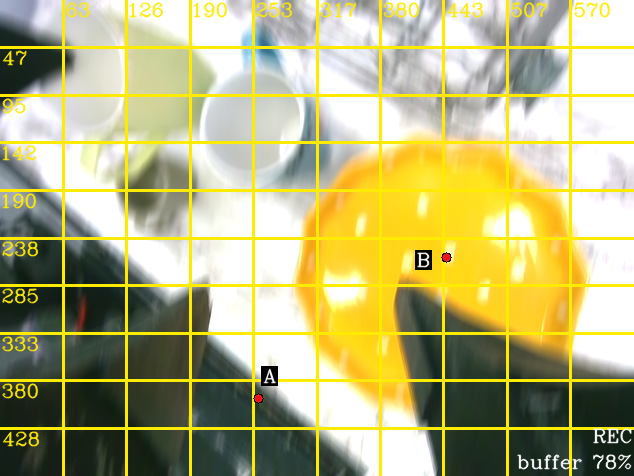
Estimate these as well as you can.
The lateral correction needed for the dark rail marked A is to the left.
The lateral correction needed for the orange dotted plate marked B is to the right.
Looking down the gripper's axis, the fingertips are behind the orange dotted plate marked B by 3.5 inches.
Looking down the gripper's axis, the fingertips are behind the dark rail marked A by 2.0 inches.
